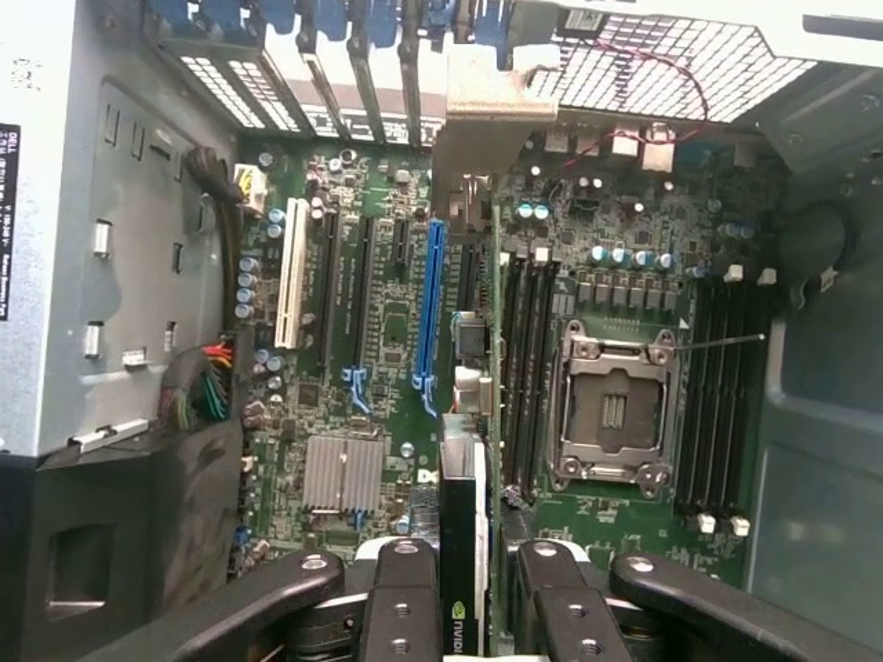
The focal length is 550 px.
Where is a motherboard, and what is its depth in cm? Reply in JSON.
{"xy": [614, 282], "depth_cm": 32.5}
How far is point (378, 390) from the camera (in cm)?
32.4
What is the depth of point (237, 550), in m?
0.323
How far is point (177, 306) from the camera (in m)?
0.268
